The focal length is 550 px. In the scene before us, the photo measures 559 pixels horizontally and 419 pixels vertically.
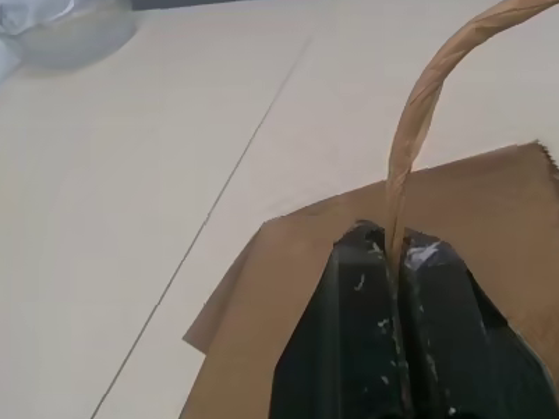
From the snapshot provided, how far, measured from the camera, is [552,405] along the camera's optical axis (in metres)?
0.058

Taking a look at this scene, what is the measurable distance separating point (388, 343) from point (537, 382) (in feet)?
0.057

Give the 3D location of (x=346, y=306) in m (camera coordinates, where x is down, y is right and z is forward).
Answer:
(0.012, 0.009, 0.070)

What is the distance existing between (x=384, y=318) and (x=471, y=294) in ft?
0.041

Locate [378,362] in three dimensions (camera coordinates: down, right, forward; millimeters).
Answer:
(17, 11, 62)

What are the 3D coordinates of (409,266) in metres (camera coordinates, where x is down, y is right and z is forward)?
(0.008, 0.018, 0.076)

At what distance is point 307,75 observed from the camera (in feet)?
1.707

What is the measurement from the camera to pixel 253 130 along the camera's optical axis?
0.478m

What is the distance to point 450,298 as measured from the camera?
0.225 ft

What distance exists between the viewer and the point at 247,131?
481mm

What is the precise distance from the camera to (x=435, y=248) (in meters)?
0.079

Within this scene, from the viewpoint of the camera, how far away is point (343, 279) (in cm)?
7.6

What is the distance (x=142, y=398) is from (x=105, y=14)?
0.532m

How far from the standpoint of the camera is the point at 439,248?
0.079 meters

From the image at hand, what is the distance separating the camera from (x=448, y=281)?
0.072 meters

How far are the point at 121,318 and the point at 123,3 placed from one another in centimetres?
50.4
